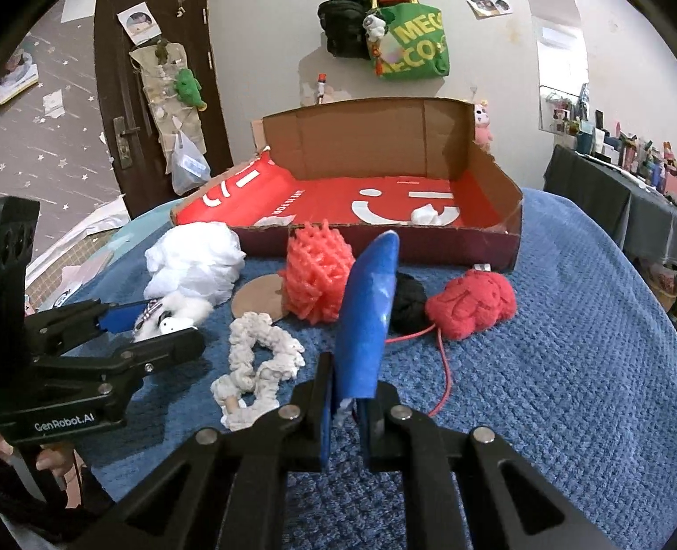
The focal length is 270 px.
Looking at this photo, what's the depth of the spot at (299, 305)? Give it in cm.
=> 16.7 cm.
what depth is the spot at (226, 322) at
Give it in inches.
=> 7.8 in.
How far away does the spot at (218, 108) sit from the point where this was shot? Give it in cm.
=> 131.6 cm.
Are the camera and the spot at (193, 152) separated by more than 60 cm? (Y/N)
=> Y.
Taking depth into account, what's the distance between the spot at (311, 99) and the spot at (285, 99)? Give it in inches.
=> 6.8 in.
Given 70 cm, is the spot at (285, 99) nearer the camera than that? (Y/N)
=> N.
